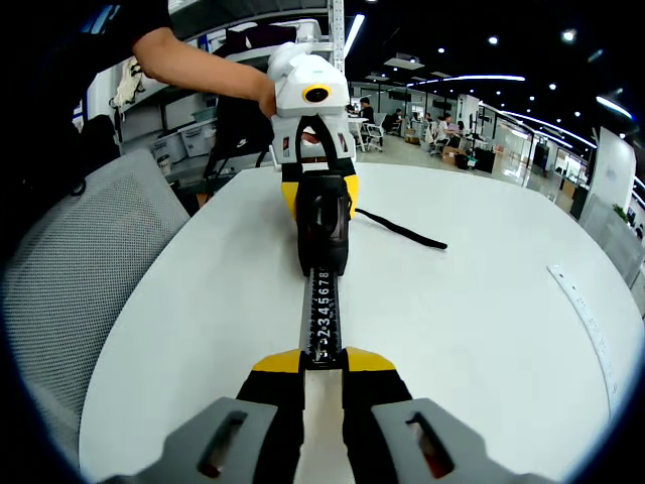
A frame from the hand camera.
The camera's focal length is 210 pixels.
In the comparison between the spot at pixel (398, 99) and the spot at pixel (178, 212), the closer to the camera is the spot at pixel (178, 212).
The camera's distance to the spot at pixel (235, 343) comes out to six inches.
From the look of it, the spot at pixel (401, 201) is thirteen inches from the camera.
Going straight from the spot at pixel (240, 307) to the spot at pixel (398, 99) covers two hundred fifty inches.
When the spot at pixel (415, 85) and the spot at pixel (447, 384) are compared by distance to the camera, the closer is the spot at pixel (447, 384).
